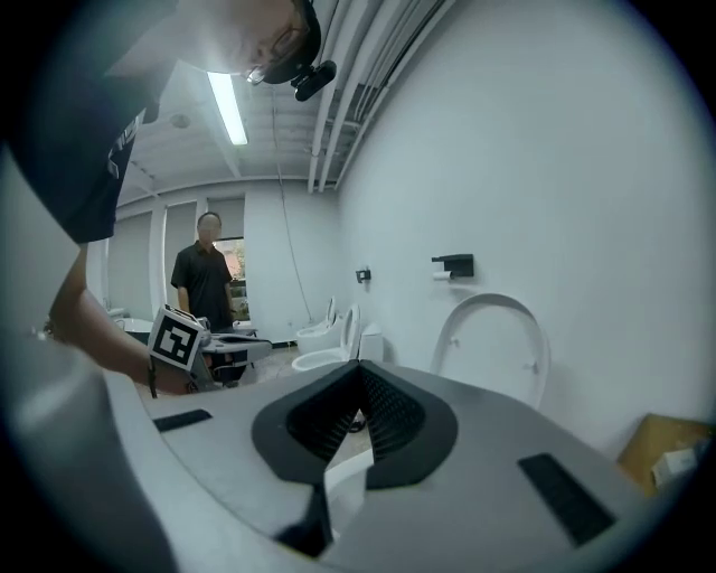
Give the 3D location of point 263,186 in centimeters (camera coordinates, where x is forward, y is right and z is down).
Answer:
(253.7, -174.3, -164.6)

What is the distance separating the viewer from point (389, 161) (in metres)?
1.24

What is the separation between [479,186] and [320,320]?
2.72 meters

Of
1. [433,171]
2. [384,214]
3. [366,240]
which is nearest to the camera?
[433,171]

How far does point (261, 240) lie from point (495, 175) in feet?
9.79

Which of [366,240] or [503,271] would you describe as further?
[366,240]

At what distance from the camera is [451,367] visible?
0.53 metres

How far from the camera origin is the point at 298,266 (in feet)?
8.86

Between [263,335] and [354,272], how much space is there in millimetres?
1821

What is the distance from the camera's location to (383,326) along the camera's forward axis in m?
1.58

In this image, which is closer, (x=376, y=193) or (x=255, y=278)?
(x=376, y=193)

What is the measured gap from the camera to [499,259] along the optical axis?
1.841ft

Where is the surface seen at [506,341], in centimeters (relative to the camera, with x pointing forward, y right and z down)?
(37.8, 40.5, 17.6)

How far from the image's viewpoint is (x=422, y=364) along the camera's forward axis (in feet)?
3.42

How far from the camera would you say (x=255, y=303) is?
246.8 centimetres

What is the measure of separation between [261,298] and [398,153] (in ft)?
8.78

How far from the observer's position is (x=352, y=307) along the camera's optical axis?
4.660ft
